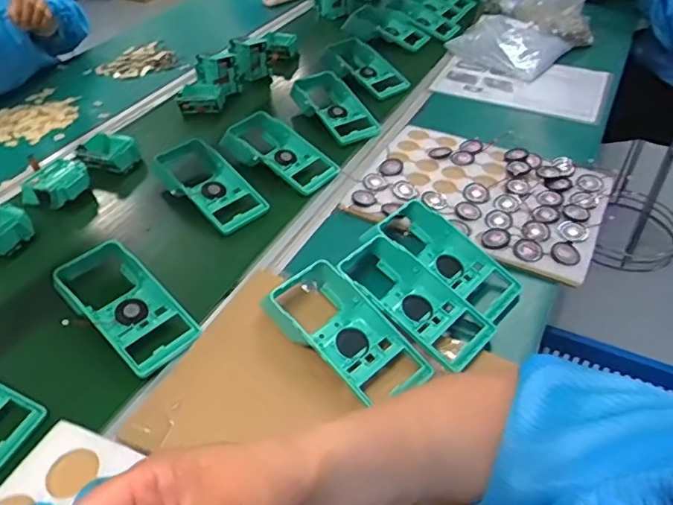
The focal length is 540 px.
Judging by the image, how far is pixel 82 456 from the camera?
383mm

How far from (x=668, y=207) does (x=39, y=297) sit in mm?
1780

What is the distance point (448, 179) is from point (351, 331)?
0.340 meters

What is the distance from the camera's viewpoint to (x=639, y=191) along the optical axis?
1720mm

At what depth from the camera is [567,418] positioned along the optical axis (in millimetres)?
348

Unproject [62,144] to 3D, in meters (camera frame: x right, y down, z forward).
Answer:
(-0.477, -0.189, 0.947)

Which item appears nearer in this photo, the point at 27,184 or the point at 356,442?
the point at 356,442

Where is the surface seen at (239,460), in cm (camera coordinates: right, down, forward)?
(-4.8, 10.3, 26.8)

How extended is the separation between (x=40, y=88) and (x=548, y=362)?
45.50 inches

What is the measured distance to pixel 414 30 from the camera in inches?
50.52

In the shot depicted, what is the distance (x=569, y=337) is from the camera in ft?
3.441

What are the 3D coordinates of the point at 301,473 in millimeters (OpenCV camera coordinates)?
(-18, 113, 278)

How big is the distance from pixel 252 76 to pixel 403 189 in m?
0.530

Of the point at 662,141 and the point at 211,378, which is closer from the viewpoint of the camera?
the point at 211,378

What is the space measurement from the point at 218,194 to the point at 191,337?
26.2cm

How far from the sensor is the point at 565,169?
2.653ft

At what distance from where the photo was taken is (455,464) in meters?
0.364

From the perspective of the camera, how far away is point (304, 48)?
5.049 feet

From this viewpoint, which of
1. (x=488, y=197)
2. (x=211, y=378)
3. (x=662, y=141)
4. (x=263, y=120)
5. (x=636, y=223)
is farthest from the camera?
(x=636, y=223)

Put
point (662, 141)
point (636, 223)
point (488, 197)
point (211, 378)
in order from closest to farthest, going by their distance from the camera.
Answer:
point (211, 378)
point (488, 197)
point (662, 141)
point (636, 223)

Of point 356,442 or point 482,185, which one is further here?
point 482,185

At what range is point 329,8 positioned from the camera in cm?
141.5

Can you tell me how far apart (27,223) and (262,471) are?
24.73 inches
